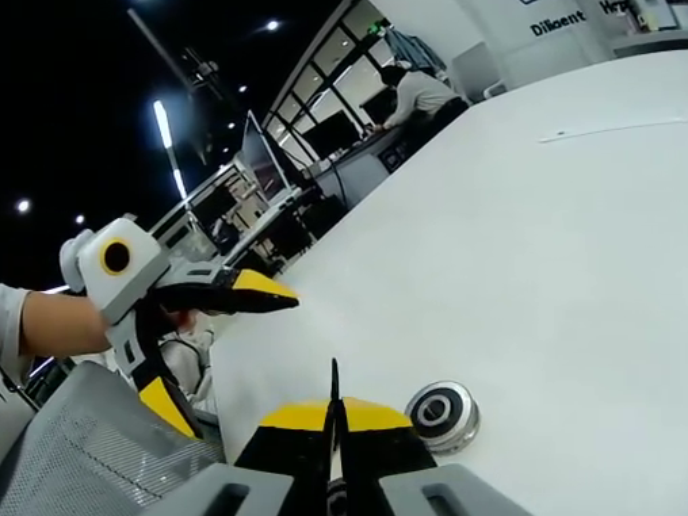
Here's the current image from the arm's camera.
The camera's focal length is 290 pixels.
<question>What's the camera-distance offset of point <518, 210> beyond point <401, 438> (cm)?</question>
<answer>about 19.1 cm</answer>
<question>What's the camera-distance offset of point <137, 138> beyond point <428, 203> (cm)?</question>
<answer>about 216.6 cm</answer>
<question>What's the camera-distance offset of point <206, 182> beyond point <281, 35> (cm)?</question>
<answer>about 208.0 cm</answer>
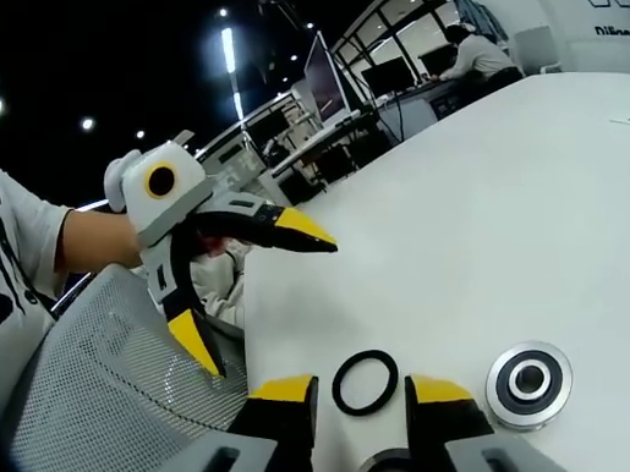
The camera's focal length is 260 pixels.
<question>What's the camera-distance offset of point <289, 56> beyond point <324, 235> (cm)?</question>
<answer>about 351.7 cm</answer>
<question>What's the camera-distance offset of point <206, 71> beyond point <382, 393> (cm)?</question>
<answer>about 276.4 cm</answer>
